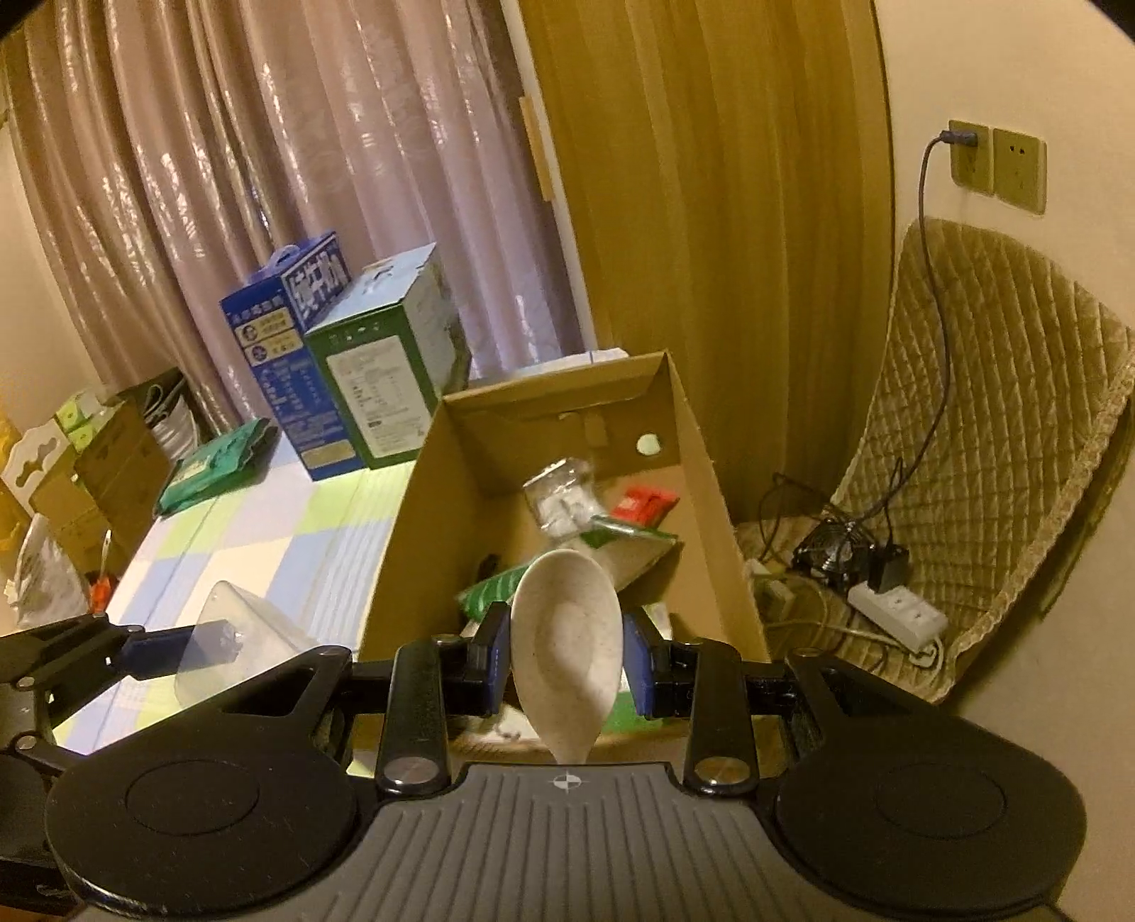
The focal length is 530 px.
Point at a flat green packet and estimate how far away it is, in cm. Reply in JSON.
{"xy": [212, 462], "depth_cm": 68.9}
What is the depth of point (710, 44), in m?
0.480
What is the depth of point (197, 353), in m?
1.443
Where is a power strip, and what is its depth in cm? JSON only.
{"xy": [897, 613], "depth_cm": 62.0}
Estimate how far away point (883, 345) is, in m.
0.771
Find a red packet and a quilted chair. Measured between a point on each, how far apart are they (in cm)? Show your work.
Red packet: at (642, 506), depth ~ 47.5 cm
Quilted chair: at (994, 425), depth ~ 46.1 cm
Offset in the image plane ~ 43.5 cm
Depth offset = 47.5 - 46.1 = 1.4 cm
Distance = sqrt(offset in the image plane**2 + depth offset**2) = sqrt(43.5**2 + 1.4**2) = 43.5 cm
